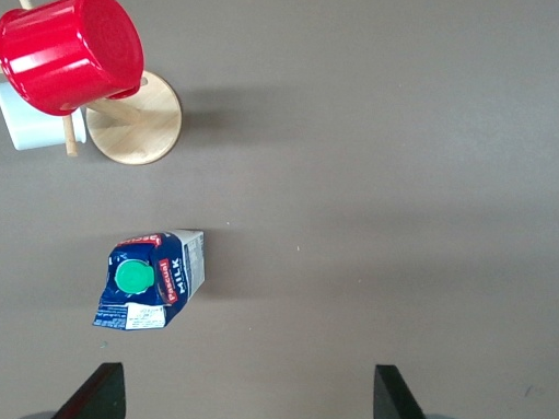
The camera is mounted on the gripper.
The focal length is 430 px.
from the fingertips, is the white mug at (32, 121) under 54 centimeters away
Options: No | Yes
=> Yes
